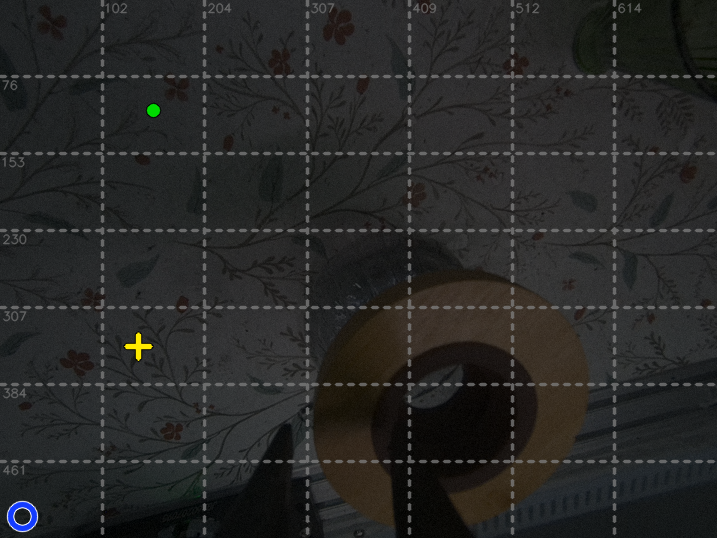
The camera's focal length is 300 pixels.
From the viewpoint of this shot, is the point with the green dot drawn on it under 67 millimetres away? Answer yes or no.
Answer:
No
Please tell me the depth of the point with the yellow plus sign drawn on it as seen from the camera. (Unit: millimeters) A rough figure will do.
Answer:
196
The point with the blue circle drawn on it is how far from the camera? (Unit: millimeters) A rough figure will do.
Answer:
219
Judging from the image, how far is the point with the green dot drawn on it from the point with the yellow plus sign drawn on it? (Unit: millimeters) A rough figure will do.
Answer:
141
